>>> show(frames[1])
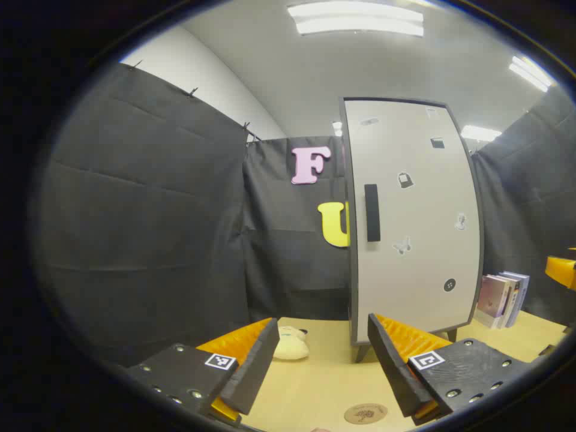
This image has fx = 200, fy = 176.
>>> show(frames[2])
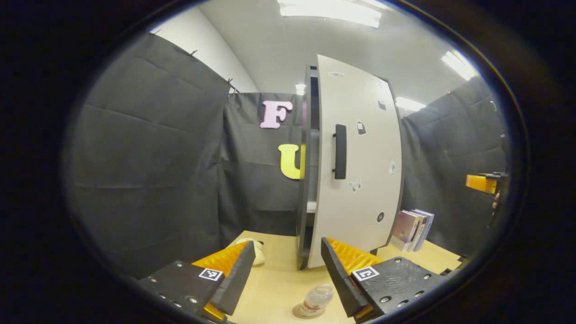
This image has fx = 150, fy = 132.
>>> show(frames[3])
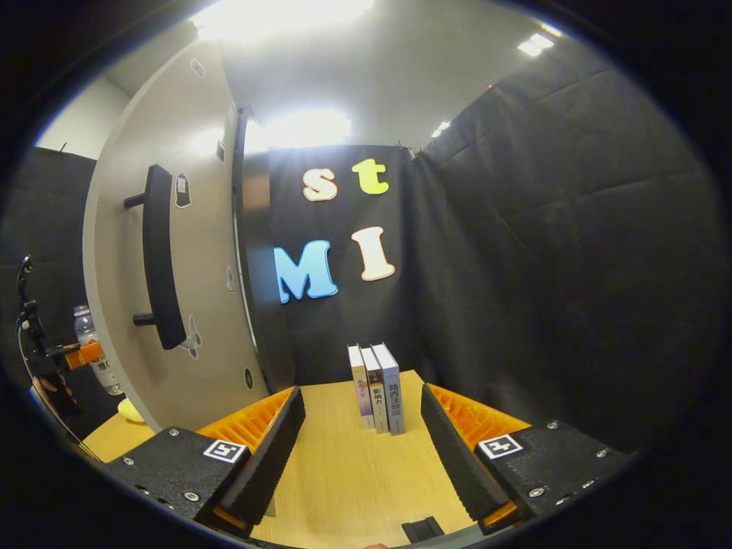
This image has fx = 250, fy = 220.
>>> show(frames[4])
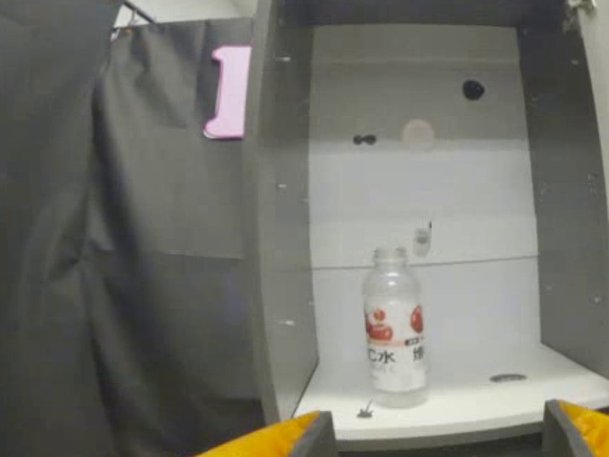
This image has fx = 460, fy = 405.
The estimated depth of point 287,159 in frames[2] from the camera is 282 millimeters.
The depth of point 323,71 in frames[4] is 733 millimeters.
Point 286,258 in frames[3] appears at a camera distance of 1086 millimeters.
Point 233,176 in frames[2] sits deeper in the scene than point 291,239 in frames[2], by 69 millimeters.
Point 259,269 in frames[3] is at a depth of 484 millimeters.
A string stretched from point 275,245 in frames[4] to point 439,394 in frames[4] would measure 285 millimeters.
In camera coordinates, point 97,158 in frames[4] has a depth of 1210 millimeters.
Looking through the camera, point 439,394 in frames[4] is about 501 millimeters away.
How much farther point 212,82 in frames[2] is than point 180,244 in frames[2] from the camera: 86 millimeters.
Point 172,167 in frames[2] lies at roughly 171 millimeters from the camera.
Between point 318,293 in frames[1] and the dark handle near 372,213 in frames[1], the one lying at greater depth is point 318,293 in frames[1].
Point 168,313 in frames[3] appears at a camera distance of 124 millimeters.
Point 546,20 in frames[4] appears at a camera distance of 511 millimeters.
